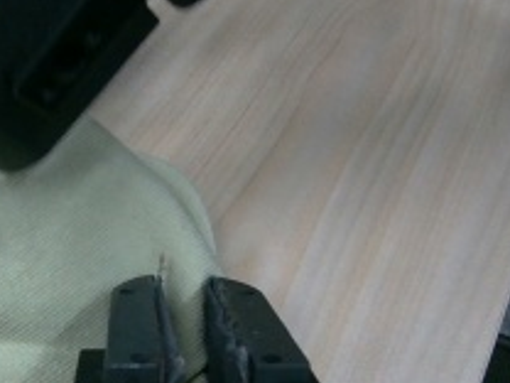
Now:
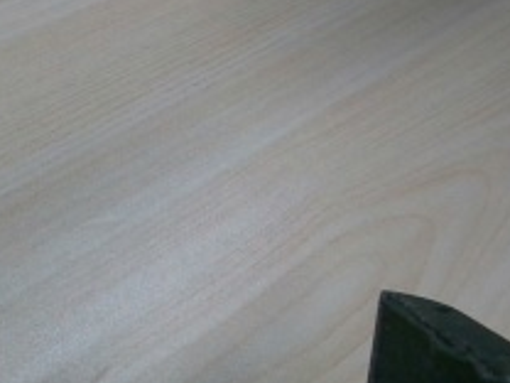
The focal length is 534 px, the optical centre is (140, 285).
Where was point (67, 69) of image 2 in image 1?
out of view
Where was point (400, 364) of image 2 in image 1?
on the gripper
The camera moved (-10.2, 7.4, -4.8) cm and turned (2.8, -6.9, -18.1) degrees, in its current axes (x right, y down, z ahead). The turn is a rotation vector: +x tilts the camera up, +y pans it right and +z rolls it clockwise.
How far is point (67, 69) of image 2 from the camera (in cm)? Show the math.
In image 1: out of view, so can't triangulate
Depth by eye: about 16.8 cm
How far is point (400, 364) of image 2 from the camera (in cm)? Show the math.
In image 1: it moves with the camera, so can't triangulate
Depth by eye: about 8.2 cm
